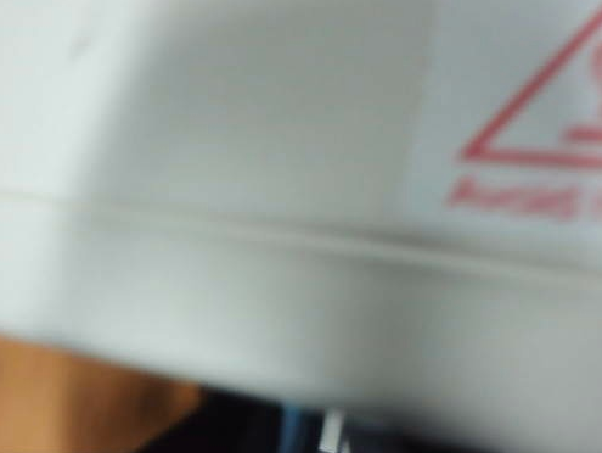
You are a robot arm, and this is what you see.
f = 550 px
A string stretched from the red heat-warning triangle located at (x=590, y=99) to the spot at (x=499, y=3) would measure 2.4 centimeters.
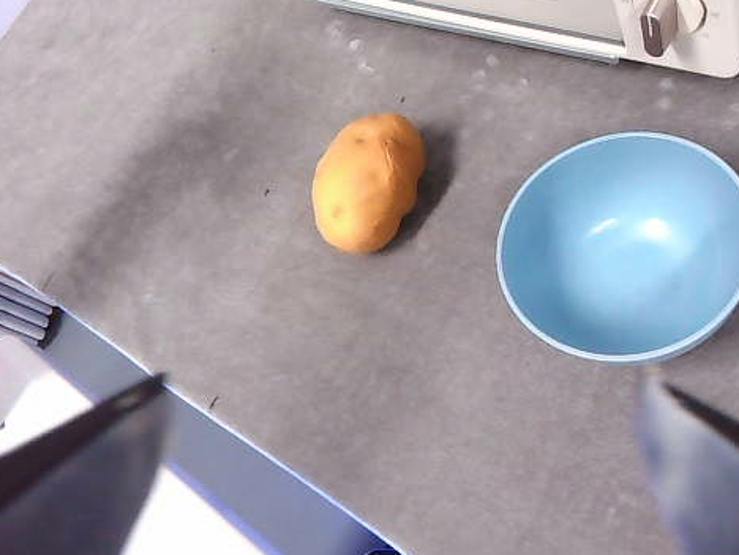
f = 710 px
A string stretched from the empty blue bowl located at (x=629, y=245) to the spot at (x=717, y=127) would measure 8.9 centimeters.
